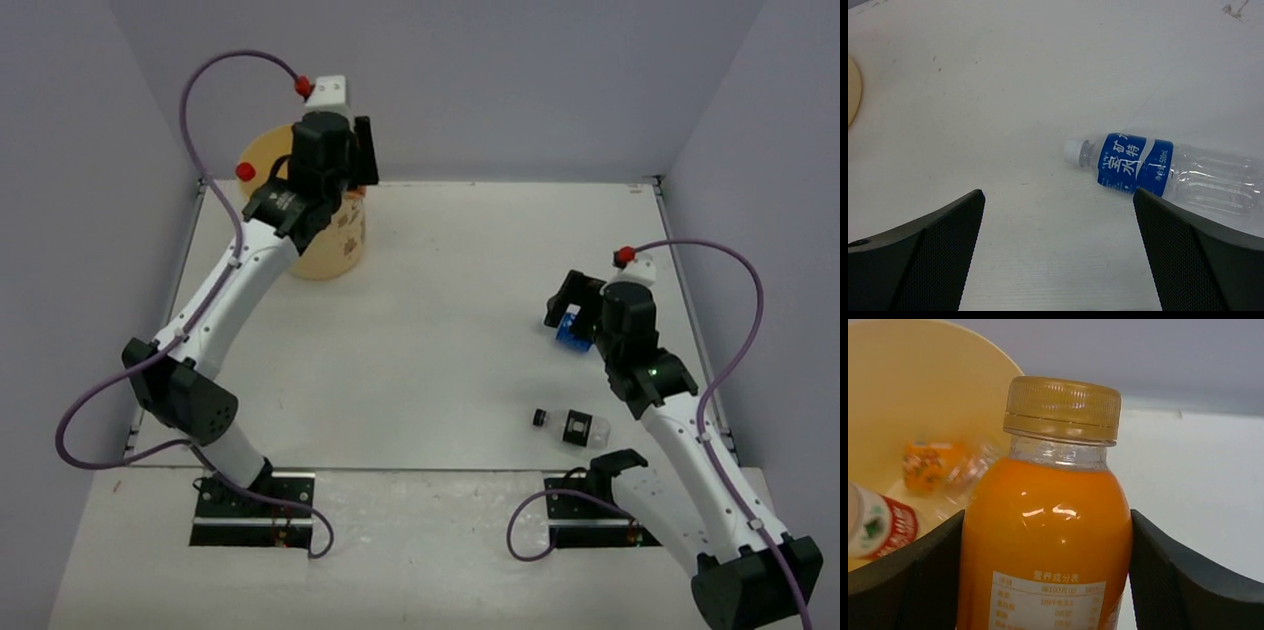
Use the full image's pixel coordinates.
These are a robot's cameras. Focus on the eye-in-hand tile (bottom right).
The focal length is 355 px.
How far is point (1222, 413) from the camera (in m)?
0.605
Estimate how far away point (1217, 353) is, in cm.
51.0
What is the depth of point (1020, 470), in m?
0.113
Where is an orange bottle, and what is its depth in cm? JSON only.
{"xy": [1043, 548], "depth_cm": 10.1}
